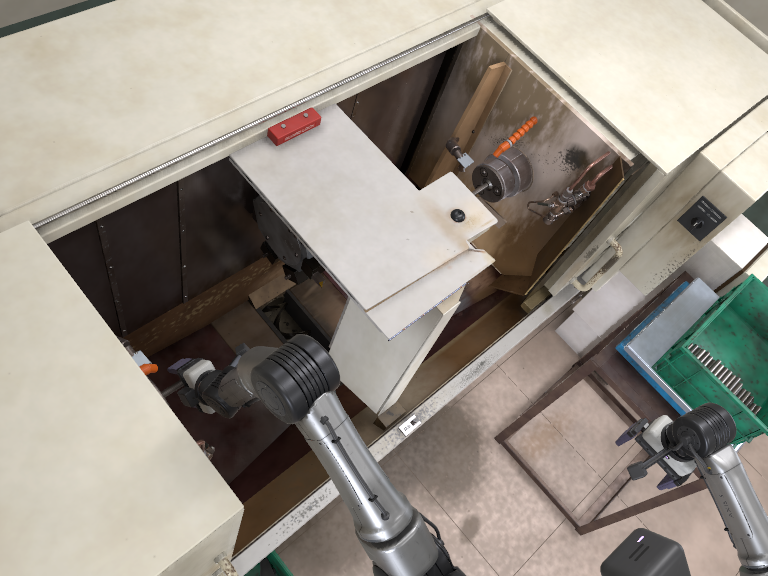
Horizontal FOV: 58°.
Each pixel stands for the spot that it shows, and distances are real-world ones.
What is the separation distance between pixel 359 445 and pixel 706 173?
1.184 metres

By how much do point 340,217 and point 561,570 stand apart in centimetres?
180.5

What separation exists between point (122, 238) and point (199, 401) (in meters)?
0.399

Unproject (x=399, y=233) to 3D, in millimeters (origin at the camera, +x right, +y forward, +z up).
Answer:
(32, 1406, 112)

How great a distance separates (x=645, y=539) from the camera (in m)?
0.845

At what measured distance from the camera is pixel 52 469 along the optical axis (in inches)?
39.33

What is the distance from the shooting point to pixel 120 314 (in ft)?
5.525

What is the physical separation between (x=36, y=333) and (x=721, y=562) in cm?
266.2

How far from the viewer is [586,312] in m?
2.816

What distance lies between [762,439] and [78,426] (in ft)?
9.641

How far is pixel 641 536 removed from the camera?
2.795ft

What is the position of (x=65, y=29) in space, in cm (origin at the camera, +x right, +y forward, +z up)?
(-66.6, 143.6, 54.0)

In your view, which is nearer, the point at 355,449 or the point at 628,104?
the point at 355,449

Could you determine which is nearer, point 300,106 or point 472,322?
point 300,106

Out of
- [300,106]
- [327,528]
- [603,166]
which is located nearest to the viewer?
[300,106]

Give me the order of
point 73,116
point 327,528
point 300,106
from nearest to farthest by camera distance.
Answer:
point 73,116 → point 300,106 → point 327,528

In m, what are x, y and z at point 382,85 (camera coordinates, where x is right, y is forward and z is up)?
(-0.004, 1.713, 0.505)

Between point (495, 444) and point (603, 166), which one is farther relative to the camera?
point (495, 444)

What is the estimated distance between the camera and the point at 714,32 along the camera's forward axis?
193.7 centimetres

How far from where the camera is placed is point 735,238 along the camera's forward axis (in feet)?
7.346

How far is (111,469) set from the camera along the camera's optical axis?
3.338 ft

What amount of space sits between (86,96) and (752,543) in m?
1.437

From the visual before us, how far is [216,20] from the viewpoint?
5.082ft
